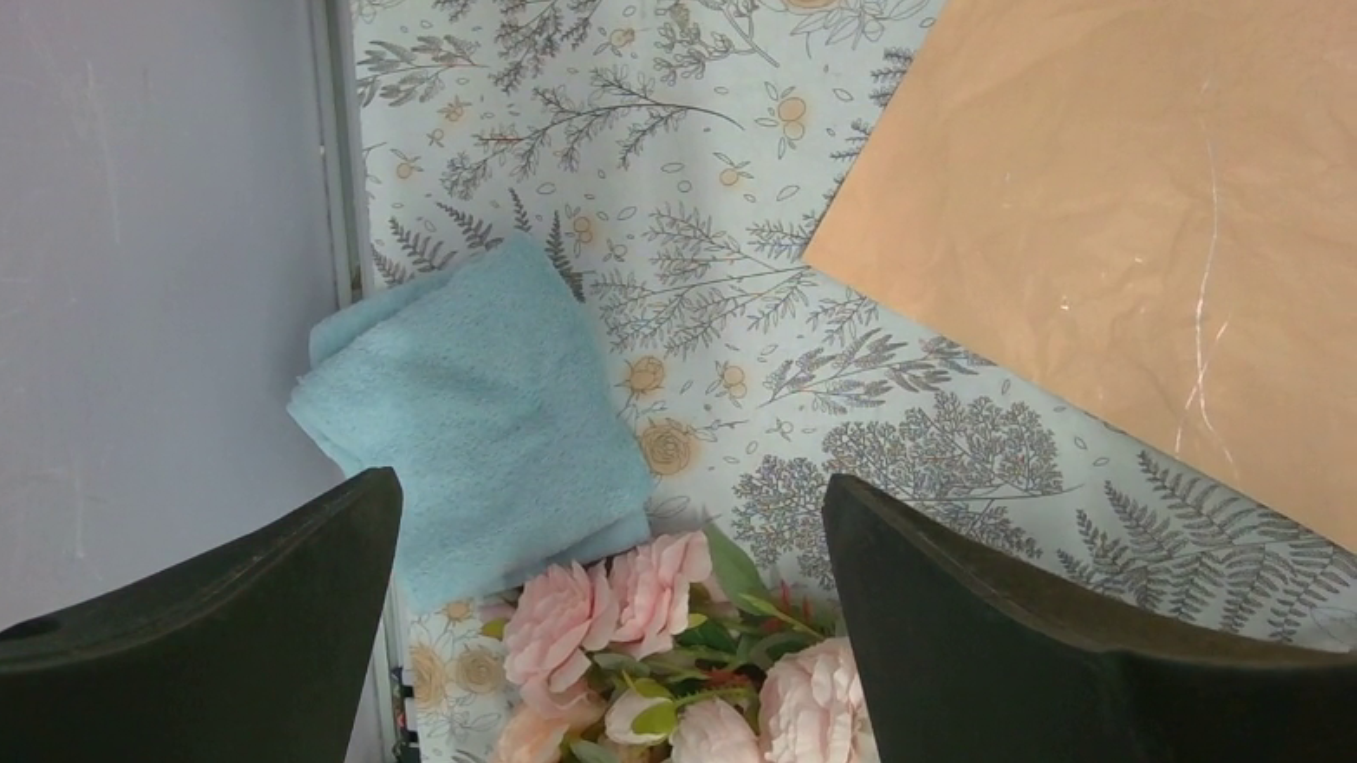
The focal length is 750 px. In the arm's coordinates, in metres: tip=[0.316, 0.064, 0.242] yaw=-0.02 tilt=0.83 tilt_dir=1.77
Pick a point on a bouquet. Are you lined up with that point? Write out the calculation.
Bouquet: pixel (680, 671)
Going straight down, the gripper lands at: (728, 395)
Error right in the image ≈ -0.016 m
Error up in the image ≈ -0.127 m
Image right, in the arm's axes = (cos(yaw), sin(yaw)) = (cos(-0.02), sin(-0.02)) = (1.000, -0.020)
Image up, in the arm's axes = (-sin(yaw), cos(yaw)) = (0.020, 1.000)
Move = error right * image right + error up * image up = -0.016 * (1.000, -0.020) + (-0.127) * (0.020, 1.000) = (-0.019, -0.127) m
Target = tip + move = (0.316, 0.064) + (-0.019, -0.127) = (0.297, -0.063) m
Distance to move = sqrt((-0.019)^2 + (-0.127)^2) = 0.128 m
Lined up (within 0.02 m)? 0.128 >= 0.02, so no
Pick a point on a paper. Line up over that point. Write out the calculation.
Paper: pixel (1094, 208)
Going straight down, the gripper lands at: (728, 395)
Error right in the image ≈ 0.162 m
Error up in the image ≈ 0.087 m
Image right, in the arm's axes = (cos(yaw), sin(yaw)) = (cos(-0.02), sin(-0.02)) = (1.000, -0.020)
Image up, in the arm's axes = (-sin(yaw), cos(yaw)) = (0.020, 1.000)
Move = error right * image right + error up * image up = 0.162 * (1.000, -0.020) + 0.087 * (0.020, 1.000) = (0.164, 0.084) m
Target = tip + move = (0.316, 0.064) + (0.164, 0.084) = (0.480, 0.148) m
Distance to move = sqrt(0.164^2 + 0.084^2) = 0.184 m
Lined up before moving (within 0.02 m)? 0.184 >= 0.02, so no
